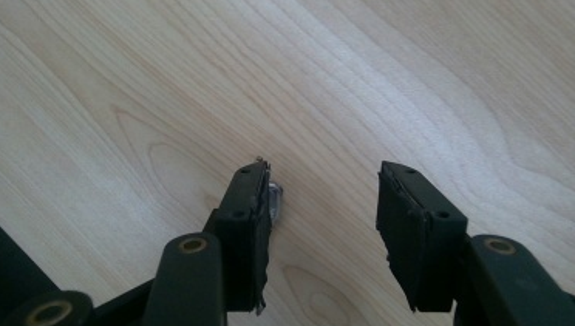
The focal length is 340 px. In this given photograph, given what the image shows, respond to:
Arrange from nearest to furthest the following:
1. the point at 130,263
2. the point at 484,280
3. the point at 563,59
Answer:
1. the point at 484,280
2. the point at 563,59
3. the point at 130,263

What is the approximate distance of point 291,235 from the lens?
0.586 ft

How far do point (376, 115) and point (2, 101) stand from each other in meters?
0.215

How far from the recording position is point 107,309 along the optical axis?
0.202ft

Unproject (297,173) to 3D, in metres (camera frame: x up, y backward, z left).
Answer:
(-0.006, -0.178, -0.005)

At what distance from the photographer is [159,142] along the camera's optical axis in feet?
0.615

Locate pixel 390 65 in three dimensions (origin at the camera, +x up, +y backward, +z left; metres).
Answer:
(0.050, -0.171, -0.053)

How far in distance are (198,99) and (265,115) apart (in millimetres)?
38

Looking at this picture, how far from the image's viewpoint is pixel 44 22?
0.196 m

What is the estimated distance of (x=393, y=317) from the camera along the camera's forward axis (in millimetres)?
173

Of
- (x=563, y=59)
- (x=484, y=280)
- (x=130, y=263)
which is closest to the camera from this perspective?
(x=484, y=280)

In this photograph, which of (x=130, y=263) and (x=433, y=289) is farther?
(x=130, y=263)

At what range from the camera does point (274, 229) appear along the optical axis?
0.589 ft

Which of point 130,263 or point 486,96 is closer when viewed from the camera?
point 486,96

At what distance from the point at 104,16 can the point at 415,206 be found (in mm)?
197

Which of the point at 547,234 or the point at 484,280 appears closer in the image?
the point at 484,280

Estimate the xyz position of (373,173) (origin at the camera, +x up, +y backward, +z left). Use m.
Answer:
(-0.006, -0.173, -0.044)

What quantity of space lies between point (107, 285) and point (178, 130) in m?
0.098

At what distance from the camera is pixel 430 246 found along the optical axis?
0.074 meters

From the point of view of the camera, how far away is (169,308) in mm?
55

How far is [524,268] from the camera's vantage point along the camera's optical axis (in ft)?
0.204

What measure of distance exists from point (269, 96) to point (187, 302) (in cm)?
13.6

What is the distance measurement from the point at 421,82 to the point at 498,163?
0.183 ft
